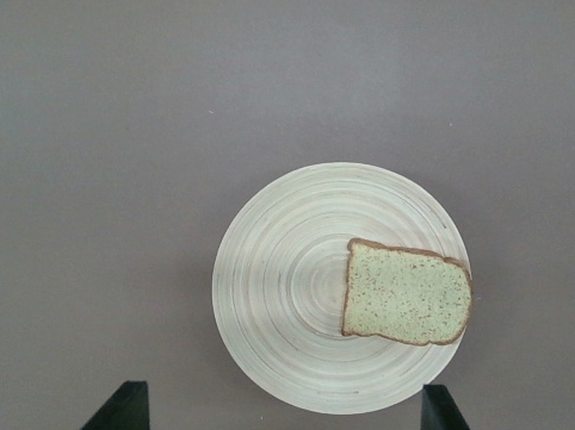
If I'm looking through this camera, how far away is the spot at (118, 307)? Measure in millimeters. 588mm
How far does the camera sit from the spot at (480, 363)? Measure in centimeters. 55.8cm
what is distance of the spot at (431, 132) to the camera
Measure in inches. 20.9in
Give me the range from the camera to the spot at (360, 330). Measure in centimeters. 53.3cm
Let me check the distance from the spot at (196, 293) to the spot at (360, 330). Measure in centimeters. 20.7cm
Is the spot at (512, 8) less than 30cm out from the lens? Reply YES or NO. NO
